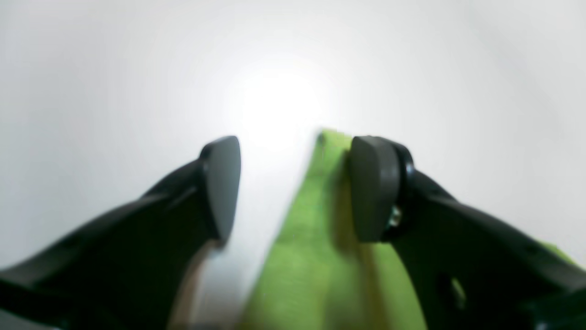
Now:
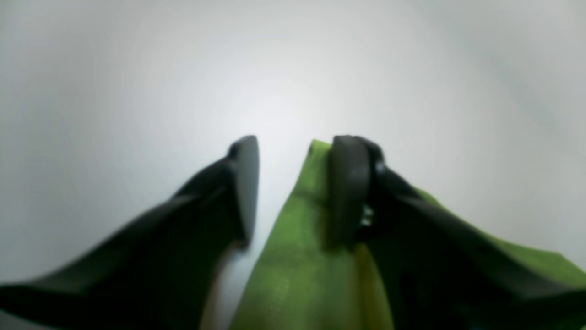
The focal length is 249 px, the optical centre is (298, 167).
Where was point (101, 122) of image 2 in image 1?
[146, 118]
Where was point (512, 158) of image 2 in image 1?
[514, 168]
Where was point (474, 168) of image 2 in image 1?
[478, 176]
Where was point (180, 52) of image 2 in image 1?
[217, 54]
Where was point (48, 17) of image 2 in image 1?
[92, 12]
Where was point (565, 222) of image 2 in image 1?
[555, 228]
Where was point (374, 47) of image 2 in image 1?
[395, 57]
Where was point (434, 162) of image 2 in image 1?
[443, 168]
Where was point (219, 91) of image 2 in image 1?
[253, 93]
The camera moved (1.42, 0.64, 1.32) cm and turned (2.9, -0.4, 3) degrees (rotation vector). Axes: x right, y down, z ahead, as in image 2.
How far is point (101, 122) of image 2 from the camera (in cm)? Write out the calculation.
Match in image 1: (146, 118)
Lens distortion: small
Without the rotation = (146, 118) rotated by (-2.9, 0.4, -3) degrees = (148, 139)
Parallax in x = 148 − 101 = 47 px
Pixels from centre = 148 − 298 = -150 px
Depth = (focal length × move right − pixels from centre × move ahead) ÷ parallax = (249 × 1.42 − (-150) × 1.32) ÷ 47 = (353.58 − (-198)) ÷ 47 = 551.58 ÷ 47 = 11.7 cm
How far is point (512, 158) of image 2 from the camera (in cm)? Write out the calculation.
Match in image 1: (514, 168)
Lens distortion: small
Without the rotation = (514, 168) rotated by (-2.9, 0.4, -3) degrees = (517, 169)
Parallax in y = 169 − 158 = 11 px
Pixels from centre = 169 − 167 = 2 px
Depth = (focal length × move down − pixels from centre × move ahead) ÷ parallax = (249 × 0.64 − 2 × 1.32) ÷ 11 = (159.36 − 2.64) ÷ 11 = 156.72 ÷ 11 = 14.2 cm
